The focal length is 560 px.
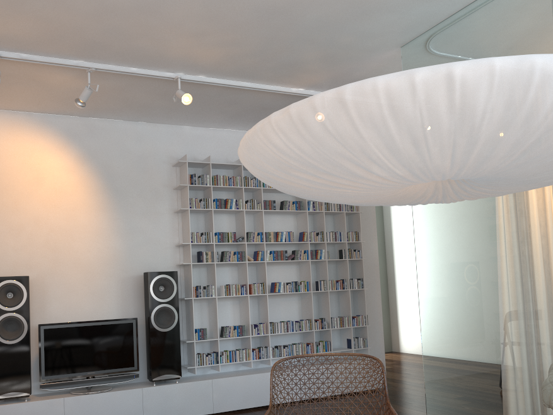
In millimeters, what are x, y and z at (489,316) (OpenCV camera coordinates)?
(1257, 646, 3285)

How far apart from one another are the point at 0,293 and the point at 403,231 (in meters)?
6.28

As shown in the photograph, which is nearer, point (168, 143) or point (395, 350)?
point (168, 143)

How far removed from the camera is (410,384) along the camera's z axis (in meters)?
6.06

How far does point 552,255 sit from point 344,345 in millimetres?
3371

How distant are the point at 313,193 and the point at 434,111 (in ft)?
2.41

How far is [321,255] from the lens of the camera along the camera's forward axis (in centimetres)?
587

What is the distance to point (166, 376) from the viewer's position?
4.81m

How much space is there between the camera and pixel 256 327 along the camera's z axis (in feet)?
17.7

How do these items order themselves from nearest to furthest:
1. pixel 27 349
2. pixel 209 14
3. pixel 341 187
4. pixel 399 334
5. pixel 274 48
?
pixel 341 187, pixel 209 14, pixel 274 48, pixel 27 349, pixel 399 334

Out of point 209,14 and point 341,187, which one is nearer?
point 341,187

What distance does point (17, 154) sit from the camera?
15.9ft

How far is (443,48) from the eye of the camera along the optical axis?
371 centimetres

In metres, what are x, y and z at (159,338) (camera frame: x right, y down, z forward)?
(-1.03, 1.16, 4.84)

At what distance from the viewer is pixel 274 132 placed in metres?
1.69

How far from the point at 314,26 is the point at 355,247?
3.05m

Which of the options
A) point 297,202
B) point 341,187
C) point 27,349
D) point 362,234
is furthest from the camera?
point 362,234

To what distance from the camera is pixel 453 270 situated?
355 cm

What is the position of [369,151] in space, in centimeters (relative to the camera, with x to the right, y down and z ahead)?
(26, -16, 161)

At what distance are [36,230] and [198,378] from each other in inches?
77.3

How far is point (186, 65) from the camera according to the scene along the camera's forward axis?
13.7 ft

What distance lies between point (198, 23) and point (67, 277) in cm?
259

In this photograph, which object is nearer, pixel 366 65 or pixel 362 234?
pixel 366 65
